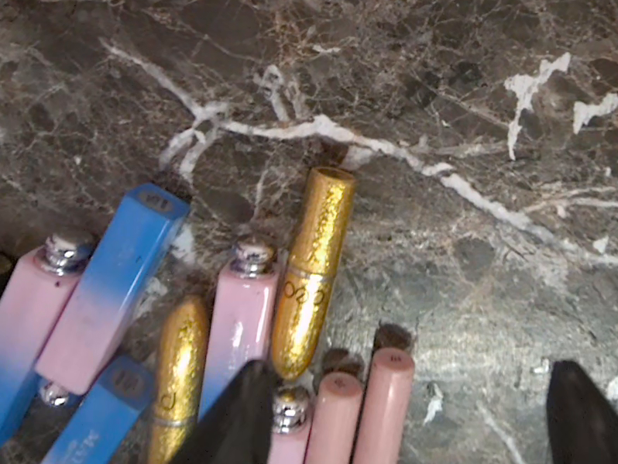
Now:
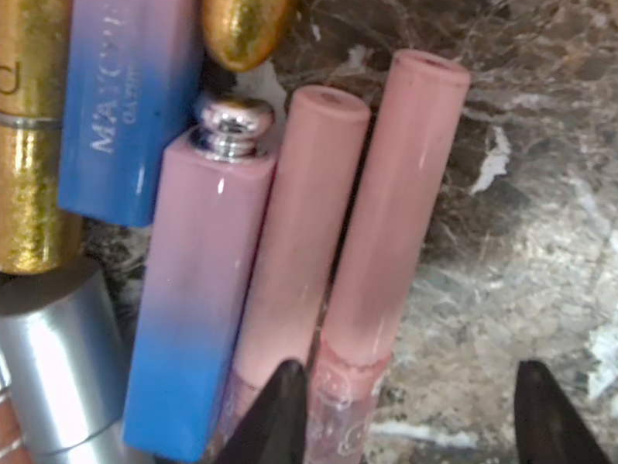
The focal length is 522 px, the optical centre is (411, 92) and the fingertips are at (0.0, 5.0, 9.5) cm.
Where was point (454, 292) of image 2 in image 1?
out of view
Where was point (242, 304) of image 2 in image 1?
out of view
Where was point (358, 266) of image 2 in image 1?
out of view
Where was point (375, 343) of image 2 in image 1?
out of view
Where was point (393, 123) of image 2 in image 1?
[375, 399]
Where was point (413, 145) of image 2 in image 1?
[386, 410]
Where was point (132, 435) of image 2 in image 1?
out of view
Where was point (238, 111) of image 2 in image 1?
[291, 401]
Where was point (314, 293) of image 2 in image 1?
out of view
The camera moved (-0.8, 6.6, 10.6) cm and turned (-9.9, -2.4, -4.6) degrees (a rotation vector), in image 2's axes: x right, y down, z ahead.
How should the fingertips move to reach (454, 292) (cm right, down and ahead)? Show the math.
Match in image 1: out of view, so can't triangulate
Estimated depth ≈ 12.9 cm
Right of the camera ≈ 1.1 cm
Down from the camera ≈ 4.6 cm
From the fingertips = (right, down, depth) - fingertips = (1.1, 4.6, 12.9) - (0.0, 5.0, 9.5) = (1.1, -0.4, 3.4) cm
Would the fingertips close on that exact spot? no
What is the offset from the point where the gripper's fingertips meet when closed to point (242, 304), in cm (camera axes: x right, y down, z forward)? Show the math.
Match in image 1: out of view, so can't triangulate
Estimated depth ≈ 11.9 cm
Right of the camera ≈ -3.8 cm
Down from the camera ≈ 4.5 cm
From the fingertips = (right, down, depth) - fingertips = (-3.8, 4.5, 11.9) - (0.0, 5.0, 9.5) = (-3.8, -0.5, 2.4) cm
Would the fingertips close on that exact spot? no
